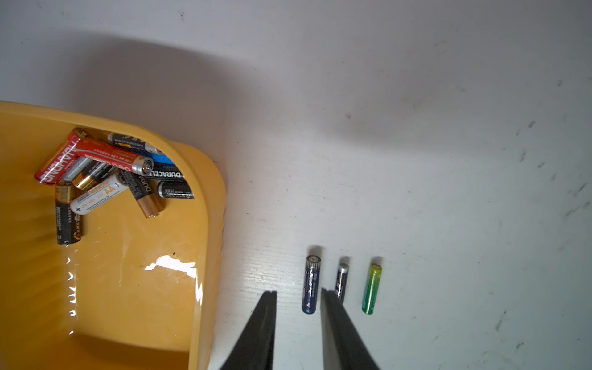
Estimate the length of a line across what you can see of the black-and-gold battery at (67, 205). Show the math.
Physical size ≈ 4.9 cm
Endpoints: (66, 182), (69, 244)
Size in pixels = √((69 - 66)² + (244 - 182)²) = 62 px
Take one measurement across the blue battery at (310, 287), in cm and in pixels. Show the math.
Physical size ≈ 5.0 cm
Endpoints: (308, 314), (313, 255)
Size in pixels = √((313 - 308)² + (314 - 255)²) = 59 px
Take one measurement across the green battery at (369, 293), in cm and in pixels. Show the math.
Physical size ≈ 4.5 cm
Endpoints: (366, 313), (376, 264)
Size in pixels = √((376 - 366)² + (313 - 264)²) = 50 px
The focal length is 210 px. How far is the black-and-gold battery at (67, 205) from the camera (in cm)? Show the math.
Distance = focal length × physical size / size in pixels = 210 × 4.9 / 62 = 16.6 cm
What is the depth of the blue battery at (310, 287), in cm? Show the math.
Distance = focal length × physical size / size in pixels = 210 × 5.0 / 59 = 17.8 cm
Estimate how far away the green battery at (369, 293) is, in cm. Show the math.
Distance = focal length × physical size / size in pixels = 210 × 4.5 / 50 = 18.9 cm
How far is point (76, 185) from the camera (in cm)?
16.8
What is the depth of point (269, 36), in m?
0.162
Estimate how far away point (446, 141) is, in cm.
17.2
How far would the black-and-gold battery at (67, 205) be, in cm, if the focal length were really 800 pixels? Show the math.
Distance = focal length × physical size / size in pixels = 800 × 4.9 / 62 = 63.2 cm
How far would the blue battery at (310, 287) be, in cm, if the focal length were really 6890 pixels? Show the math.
Distance = focal length × physical size / size in pixels = 6890 × 5.0 / 59 = 583.9 cm
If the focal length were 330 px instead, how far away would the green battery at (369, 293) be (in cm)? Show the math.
Distance = focal length × physical size / size in pixels = 330 × 4.5 / 50 = 29.7 cm
